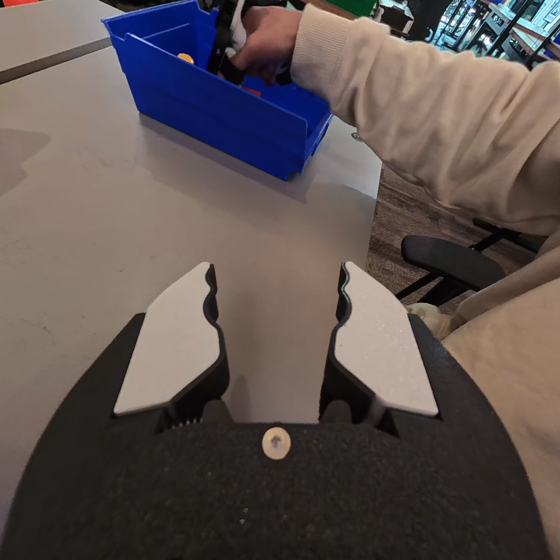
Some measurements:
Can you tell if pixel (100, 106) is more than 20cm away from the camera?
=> Yep.
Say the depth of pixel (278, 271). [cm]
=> 29.4cm.
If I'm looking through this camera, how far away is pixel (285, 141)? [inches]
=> 12.7in.
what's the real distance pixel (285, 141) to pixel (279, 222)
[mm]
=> 108mm.
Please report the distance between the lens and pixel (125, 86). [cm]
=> 40.2cm.
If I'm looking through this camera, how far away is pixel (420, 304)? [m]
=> 0.478m.
